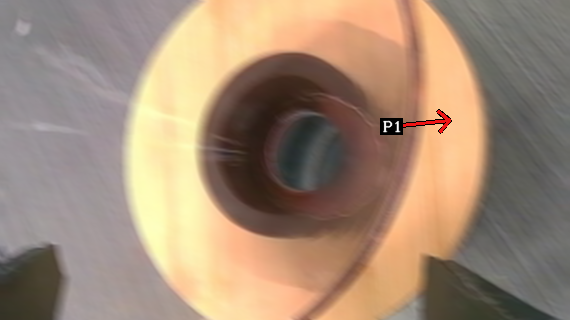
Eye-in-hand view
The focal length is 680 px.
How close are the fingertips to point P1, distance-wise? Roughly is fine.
0.08 metres
